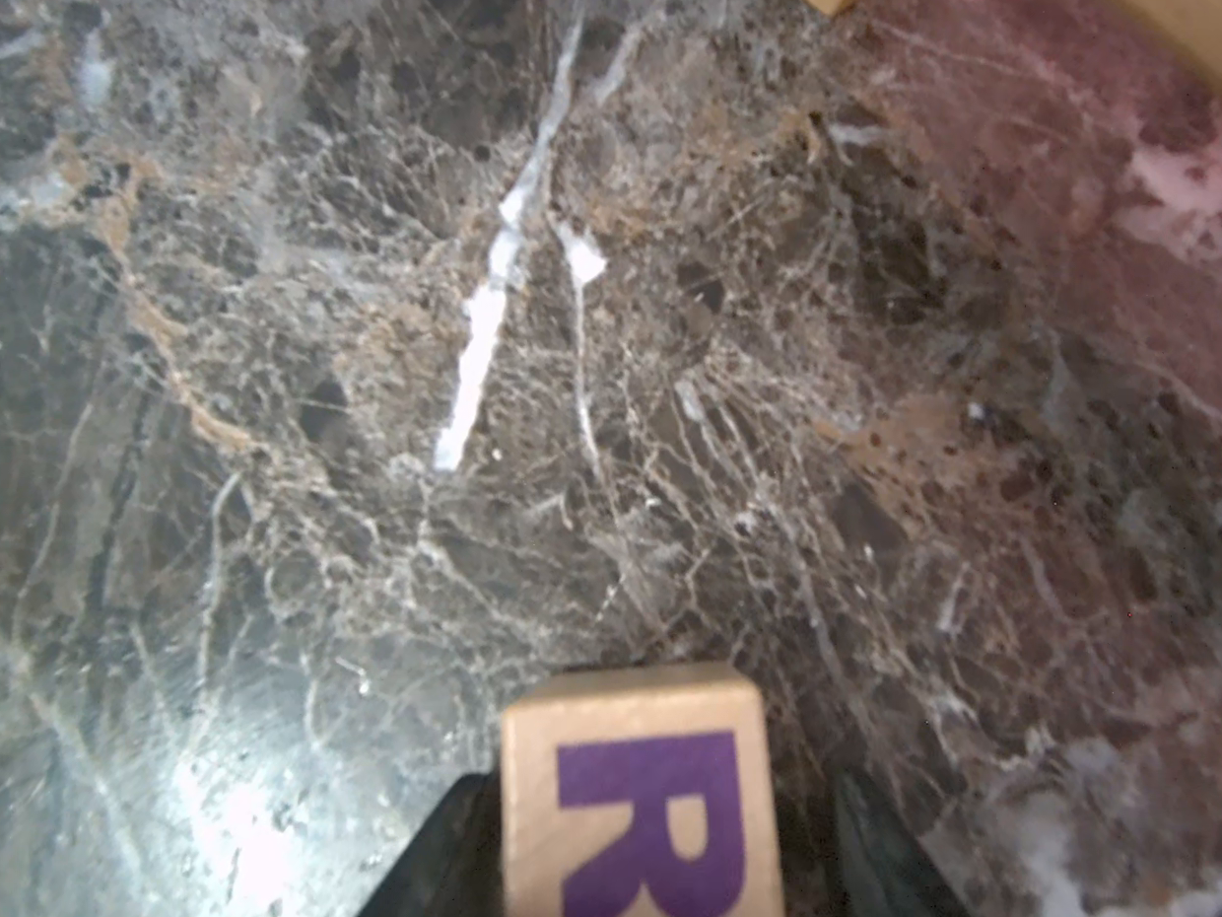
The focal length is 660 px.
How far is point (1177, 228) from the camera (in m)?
0.121
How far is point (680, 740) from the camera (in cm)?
7.5
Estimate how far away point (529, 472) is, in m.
0.109
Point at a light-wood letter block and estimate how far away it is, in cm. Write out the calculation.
Location: (644, 910)
Edge pixels: (504, 845), (775, 830)
Span in the image = √((775 − 504)² + (845 − 830)²) = 271 px
Physical span ≈ 3.0 cm
Distance = focal length × physical span ÷ span in the image = 660 × 3.0 ÷ 271 = 7.3 cm
